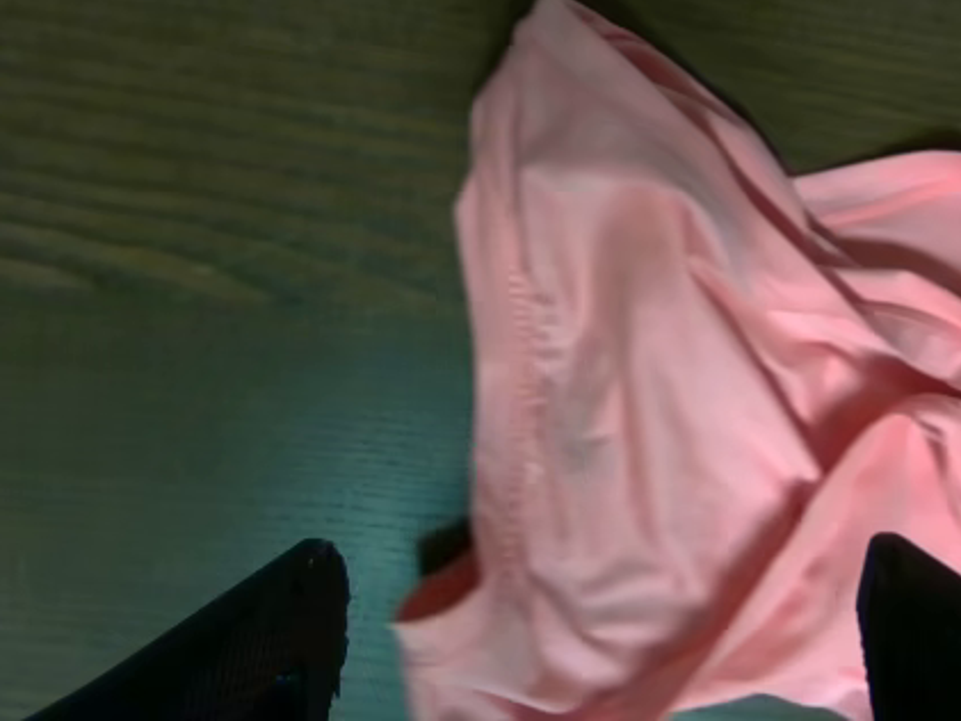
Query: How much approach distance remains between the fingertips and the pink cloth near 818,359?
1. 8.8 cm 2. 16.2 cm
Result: 2
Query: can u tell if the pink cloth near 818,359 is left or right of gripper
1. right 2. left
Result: 1
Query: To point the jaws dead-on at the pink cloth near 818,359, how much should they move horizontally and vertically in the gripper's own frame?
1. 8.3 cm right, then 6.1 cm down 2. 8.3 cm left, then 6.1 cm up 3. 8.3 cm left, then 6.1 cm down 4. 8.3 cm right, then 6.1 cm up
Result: 1
